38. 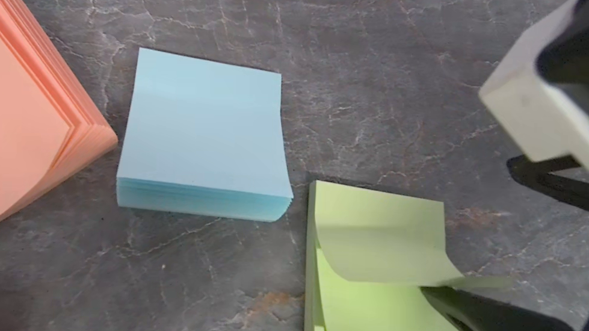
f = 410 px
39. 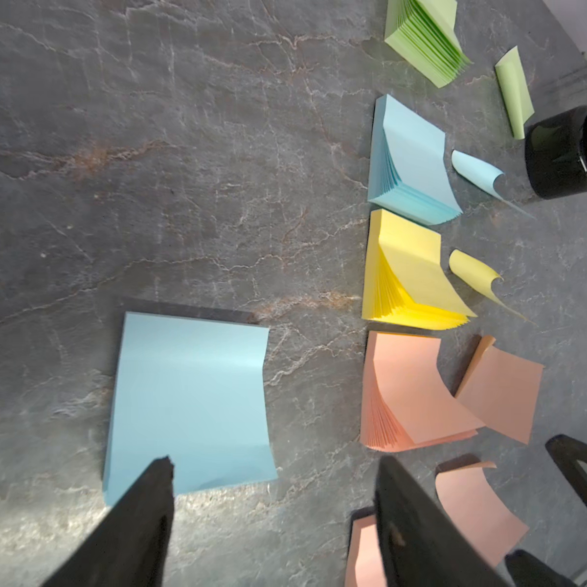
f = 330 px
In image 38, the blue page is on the left.
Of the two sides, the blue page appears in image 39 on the left.
